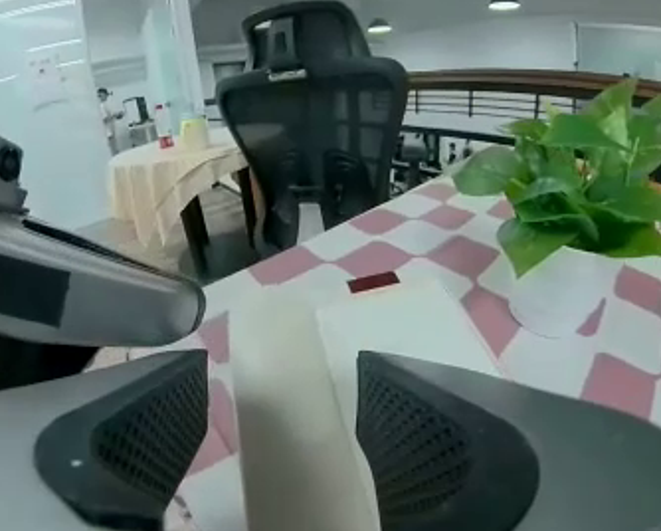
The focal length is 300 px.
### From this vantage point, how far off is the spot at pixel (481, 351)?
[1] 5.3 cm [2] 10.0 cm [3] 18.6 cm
3

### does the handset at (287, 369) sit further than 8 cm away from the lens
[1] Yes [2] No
1

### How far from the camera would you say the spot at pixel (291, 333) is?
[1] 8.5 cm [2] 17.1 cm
2

